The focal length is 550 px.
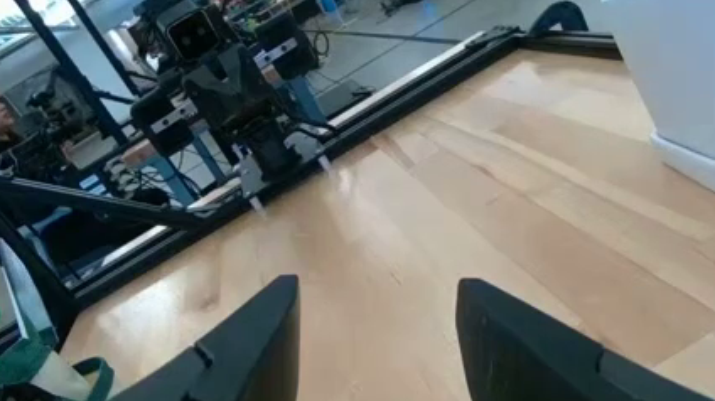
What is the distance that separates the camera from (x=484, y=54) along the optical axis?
75.5cm

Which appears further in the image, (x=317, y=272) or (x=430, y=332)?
(x=317, y=272)

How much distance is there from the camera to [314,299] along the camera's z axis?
0.46 metres

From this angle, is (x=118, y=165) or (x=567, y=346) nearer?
(x=567, y=346)

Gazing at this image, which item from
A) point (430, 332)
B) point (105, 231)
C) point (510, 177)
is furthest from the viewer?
point (105, 231)

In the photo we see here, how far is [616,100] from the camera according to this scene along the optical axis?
0.50 m

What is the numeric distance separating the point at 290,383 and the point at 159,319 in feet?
1.79

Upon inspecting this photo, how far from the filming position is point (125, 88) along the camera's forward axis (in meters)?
2.83

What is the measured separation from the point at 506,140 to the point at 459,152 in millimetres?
51

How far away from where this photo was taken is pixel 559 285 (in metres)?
0.34

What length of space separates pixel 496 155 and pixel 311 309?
0.743ft

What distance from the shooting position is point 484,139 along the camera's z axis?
566 millimetres

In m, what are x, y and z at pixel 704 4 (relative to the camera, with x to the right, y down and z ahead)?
(0.168, -0.095, 0.273)

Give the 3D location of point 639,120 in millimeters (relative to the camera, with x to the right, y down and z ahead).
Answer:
(227, -64, 451)

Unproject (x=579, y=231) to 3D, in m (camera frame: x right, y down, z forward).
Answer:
(0.148, 0.021, 0.373)

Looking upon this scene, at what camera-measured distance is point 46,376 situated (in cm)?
29.4

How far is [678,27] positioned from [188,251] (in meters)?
0.61

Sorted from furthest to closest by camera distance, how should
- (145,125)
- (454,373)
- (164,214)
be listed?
(164,214) → (145,125) → (454,373)

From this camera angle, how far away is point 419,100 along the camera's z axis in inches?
29.75

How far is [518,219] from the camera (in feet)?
1.38

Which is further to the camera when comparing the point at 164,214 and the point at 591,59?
the point at 164,214

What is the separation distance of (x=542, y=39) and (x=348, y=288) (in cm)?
43.4

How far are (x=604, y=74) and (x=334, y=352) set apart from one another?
1.273ft
